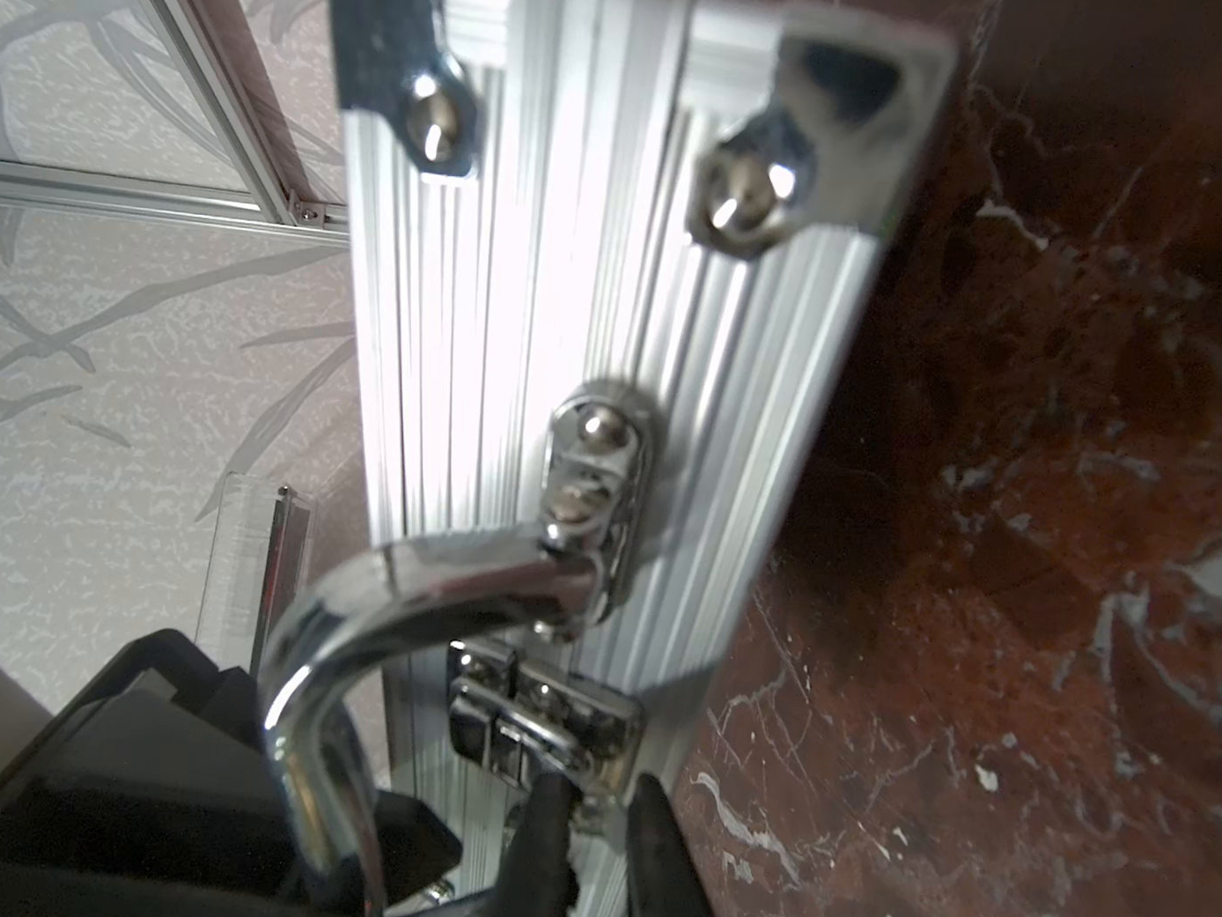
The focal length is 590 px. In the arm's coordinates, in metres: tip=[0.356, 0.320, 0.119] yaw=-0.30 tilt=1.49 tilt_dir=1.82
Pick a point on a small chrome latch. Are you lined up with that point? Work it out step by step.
Small chrome latch: pixel (536, 721)
Going straight down, the gripper lands at: (1176, 810)
Offset right in the picture ≈ 0.003 m
Offset up in the picture ≈ 0.010 m
Picture right, in the arm's axes = (cos(yaw), sin(yaw)) = (cos(-0.30), sin(-0.30)) = (0.955, -0.296)
Picture up, in the arm's axes = (-sin(yaw), cos(yaw)) = (0.296, 0.955)
Move = offset right × picture right + offset up × picture up = 0.003 × (0.955, -0.296) + 0.010 × (0.296, 0.955) = (0.006, 0.009) m
New position = tip + move = (0.356, 0.320) + (0.006, 0.009) = (0.362, 0.329) m
Length of the move = √(0.006² + 0.009²) = 0.011 m
Lined up (within 0.02 m)? 0.011 < 0.02, so yes
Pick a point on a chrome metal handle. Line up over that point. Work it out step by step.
Chrome metal handle: pixel (419, 593)
Going straight down, the gripper lands at: (1176, 810)
Offset right in the picture ≈ 0.041 m, after correcting for the viewing angle (in raw pixels, the point is left of the landing spot)
Offset up in the picture ≈ 0.016 m
Picture right, in the arm's axes = (cos(yaw), sin(yaw)) = (cos(-0.30), sin(-0.30)) = (0.955, -0.296)
Picture up, in the arm's axes = (-sin(yaw), cos(yaw)) = (0.296, 0.955)
Move = offset right × picture right + offset up × picture up = 0.041 × (0.955, -0.296) + 0.016 × (0.296, 0.955) = (0.044, 0.003) m
New position = tip + move = (0.356, 0.320) + (0.044, 0.003) = (0.400, 0.323) m
Length of the move = √(0.044² + 0.003²) = 0.044 m
Lined up to begin with (within 0.02 m)? 0.044 ≥ 0.02, so no
